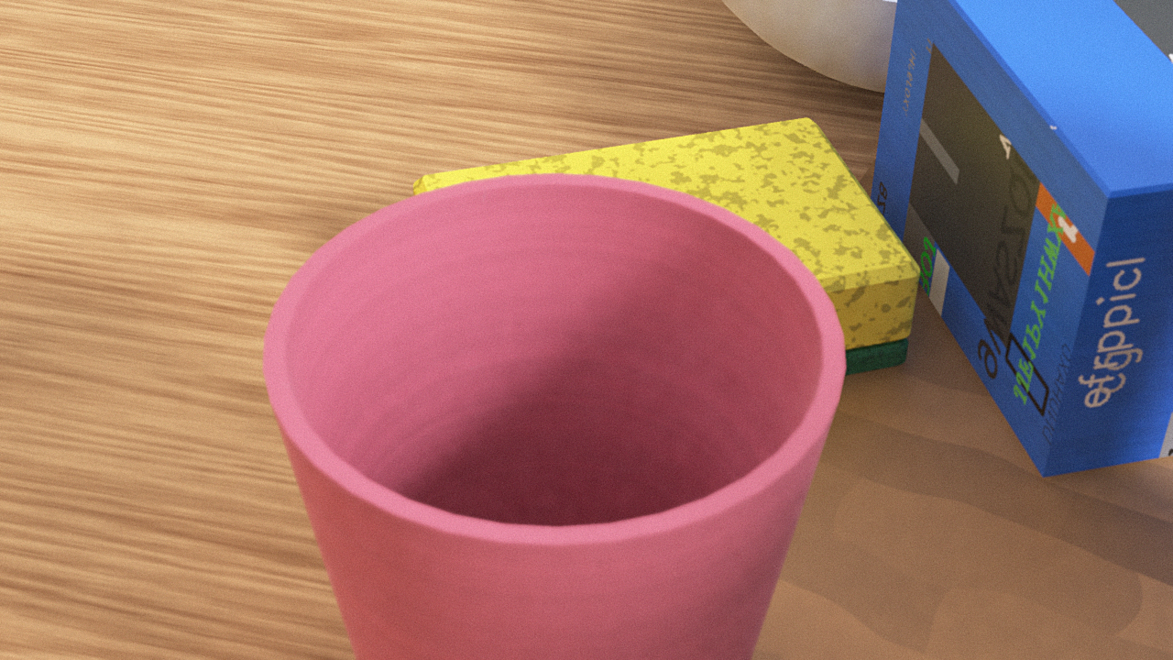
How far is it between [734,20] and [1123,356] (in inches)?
7.25

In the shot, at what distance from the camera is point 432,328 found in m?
0.284

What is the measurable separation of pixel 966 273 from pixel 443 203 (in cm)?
13.4

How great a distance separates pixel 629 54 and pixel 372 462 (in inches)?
8.33

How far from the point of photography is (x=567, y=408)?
0.980ft

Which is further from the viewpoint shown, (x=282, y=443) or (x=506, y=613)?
(x=282, y=443)

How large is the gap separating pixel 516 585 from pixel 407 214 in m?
0.070

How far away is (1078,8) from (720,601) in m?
0.168

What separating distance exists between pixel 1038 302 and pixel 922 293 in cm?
5.5

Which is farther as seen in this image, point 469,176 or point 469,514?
point 469,176

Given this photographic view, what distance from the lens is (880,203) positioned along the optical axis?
40.8cm

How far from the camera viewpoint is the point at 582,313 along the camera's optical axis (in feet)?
0.950

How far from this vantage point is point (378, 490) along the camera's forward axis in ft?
0.742

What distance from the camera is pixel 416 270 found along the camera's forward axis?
0.278 meters

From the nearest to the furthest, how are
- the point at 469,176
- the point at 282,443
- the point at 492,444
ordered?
1. the point at 492,444
2. the point at 282,443
3. the point at 469,176

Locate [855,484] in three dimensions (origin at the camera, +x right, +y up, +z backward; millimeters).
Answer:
(51, -29, -345)

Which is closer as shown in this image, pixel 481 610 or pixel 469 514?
pixel 481 610

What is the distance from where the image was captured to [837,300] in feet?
1.162

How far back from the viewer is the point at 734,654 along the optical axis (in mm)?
259

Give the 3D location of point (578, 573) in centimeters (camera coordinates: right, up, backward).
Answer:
(-0.1, -3.0, -22.4)

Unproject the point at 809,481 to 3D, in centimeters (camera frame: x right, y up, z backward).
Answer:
(3.0, -2.1, -24.8)

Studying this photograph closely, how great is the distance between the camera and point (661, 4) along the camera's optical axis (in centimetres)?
48.9

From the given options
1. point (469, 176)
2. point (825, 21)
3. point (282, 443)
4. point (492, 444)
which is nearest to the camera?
point (492, 444)
